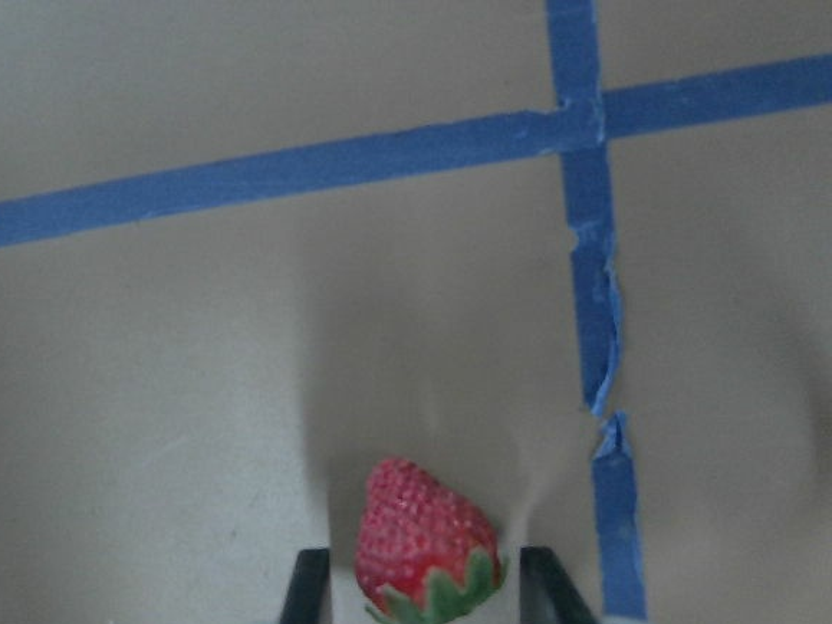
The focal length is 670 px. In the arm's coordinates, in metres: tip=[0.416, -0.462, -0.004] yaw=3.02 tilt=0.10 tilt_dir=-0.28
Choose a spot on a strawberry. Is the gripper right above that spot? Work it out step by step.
Strawberry: pixel (427, 561)
Going straight down, the gripper lands at: (424, 587)
Offset right in the picture ~ 0.002 m
Offset up in the picture ~ 0.017 m
Picture right, in the arm's axes = (cos(yaw), sin(yaw)) = (cos(3.02), sin(3.02)) = (-0.993, 0.121)
Picture up, in the arm's axes = (-sin(yaw), cos(yaw)) = (-0.121, -0.993)
Move = offset right * picture right + offset up * picture up = 0.002 * (-0.993, 0.121) + 0.017 * (-0.121, -0.993) = (-0.004, -0.017) m
New position = tip + move = (0.416, -0.462) + (-0.004, -0.017) = (0.412, -0.479) m
Distance to move = sqrt((-0.004)**2 + (-0.017)**2) = 0.017 m
Lined up (within 0.02 m)? 0.017 < 0.02, so yes
